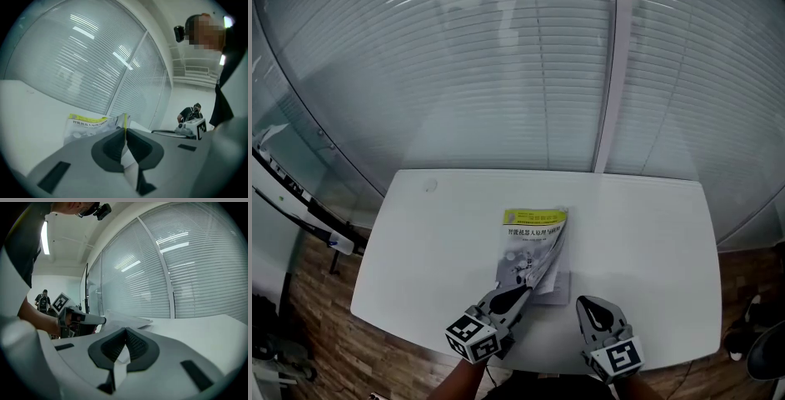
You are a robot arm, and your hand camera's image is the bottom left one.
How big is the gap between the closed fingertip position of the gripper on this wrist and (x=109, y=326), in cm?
9.9

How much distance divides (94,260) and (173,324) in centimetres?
205.2

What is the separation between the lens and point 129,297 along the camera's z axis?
0.649m

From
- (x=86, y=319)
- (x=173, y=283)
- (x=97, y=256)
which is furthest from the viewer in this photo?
(x=97, y=256)

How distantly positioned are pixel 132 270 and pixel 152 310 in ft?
1.505

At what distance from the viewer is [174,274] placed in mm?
334

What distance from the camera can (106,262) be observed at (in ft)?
3.161

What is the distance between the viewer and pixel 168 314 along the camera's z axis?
15.15 inches

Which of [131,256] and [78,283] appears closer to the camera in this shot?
[131,256]

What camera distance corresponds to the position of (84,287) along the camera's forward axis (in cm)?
74.5

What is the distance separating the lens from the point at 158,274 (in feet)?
1.383

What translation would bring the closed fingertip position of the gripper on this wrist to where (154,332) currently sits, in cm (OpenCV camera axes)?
(15.8, 11.1, 15.0)

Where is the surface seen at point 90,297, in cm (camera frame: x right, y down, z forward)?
(-103.8, -7.3, 161.9)

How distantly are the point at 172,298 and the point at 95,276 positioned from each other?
154.4cm

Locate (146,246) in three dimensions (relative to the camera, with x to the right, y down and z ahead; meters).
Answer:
(0.217, -0.542, 0.455)

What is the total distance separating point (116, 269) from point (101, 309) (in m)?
0.815

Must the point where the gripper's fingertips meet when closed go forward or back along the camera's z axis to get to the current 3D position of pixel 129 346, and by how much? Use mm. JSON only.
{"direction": "back", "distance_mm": 19}

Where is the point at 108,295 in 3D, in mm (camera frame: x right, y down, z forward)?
(-254, -64, 918)

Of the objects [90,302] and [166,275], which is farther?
[90,302]

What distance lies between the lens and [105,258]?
3.273 feet

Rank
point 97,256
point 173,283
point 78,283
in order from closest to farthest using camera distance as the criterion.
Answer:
point 173,283 < point 97,256 < point 78,283

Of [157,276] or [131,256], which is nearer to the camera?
[157,276]

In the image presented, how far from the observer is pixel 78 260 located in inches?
80.23

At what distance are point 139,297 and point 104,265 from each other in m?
0.926

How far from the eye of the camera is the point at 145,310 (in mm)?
528

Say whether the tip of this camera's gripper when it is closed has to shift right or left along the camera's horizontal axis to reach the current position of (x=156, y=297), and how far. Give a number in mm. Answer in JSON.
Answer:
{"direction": "right", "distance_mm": 265}

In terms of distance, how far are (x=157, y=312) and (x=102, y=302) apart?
0.972 metres
